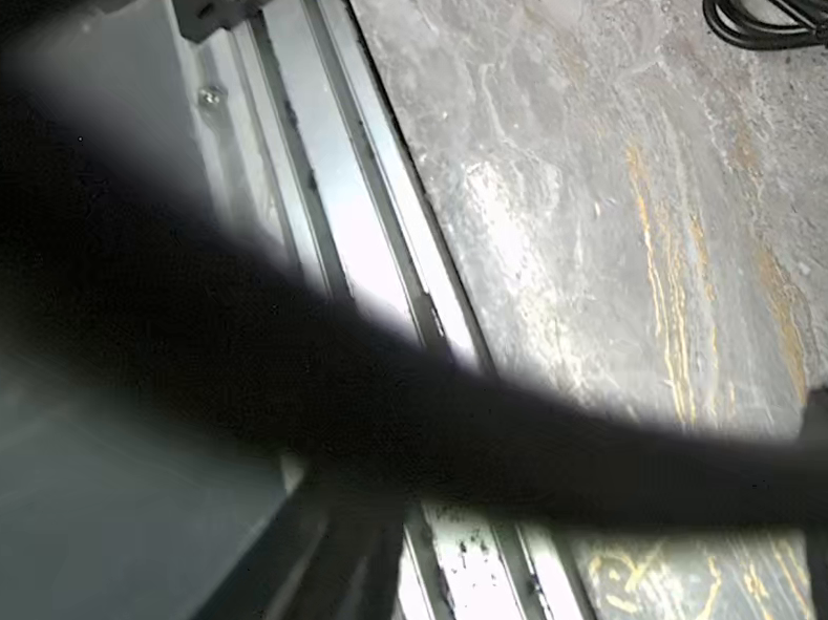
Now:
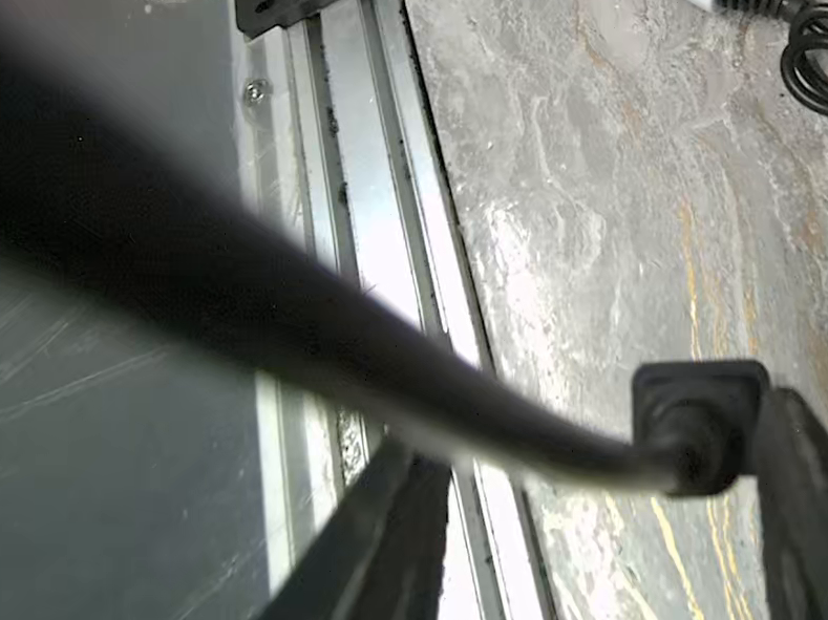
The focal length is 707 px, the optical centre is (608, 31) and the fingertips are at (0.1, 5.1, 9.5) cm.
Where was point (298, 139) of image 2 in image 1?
[259, 135]
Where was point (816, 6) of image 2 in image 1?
out of view
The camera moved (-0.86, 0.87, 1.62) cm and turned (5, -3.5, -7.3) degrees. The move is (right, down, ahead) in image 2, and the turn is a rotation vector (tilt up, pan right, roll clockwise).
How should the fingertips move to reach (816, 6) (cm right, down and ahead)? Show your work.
Same point in image 1: out of view, so can't triangulate
Depth ~ 24.6 cm
Right of the camera = (x - centre x) * depth / focal length = (816 - 608) * 24.6 / 707 = 7.2 cm
Down from the camera = (y - centre y) * depth / focal length = (6 - 31) * 24.6 / 707 = -0.9 cm
Offset = (right, down, depth) - fingertips = (7.2, -0.9, 24.6) - (0.1, 5.1, 9.5) = (7.1, -6.0, 15.1) cm
Between the fingers? no
